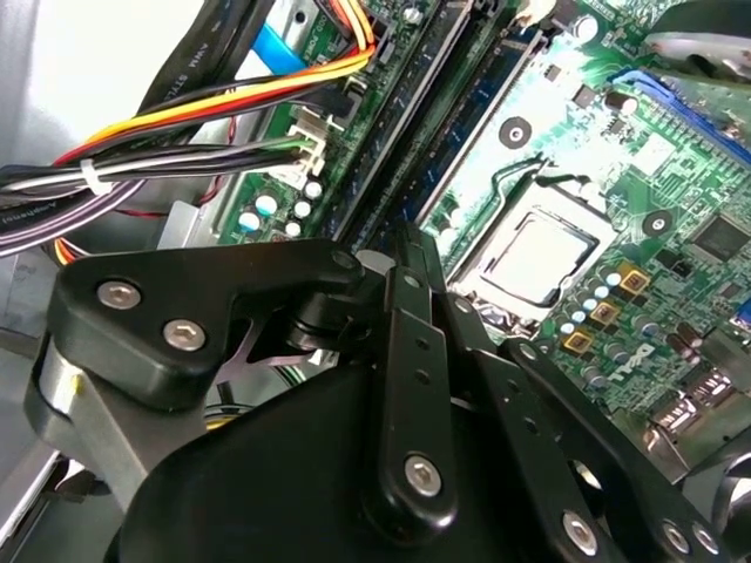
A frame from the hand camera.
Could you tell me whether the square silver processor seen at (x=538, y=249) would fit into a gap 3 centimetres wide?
nope
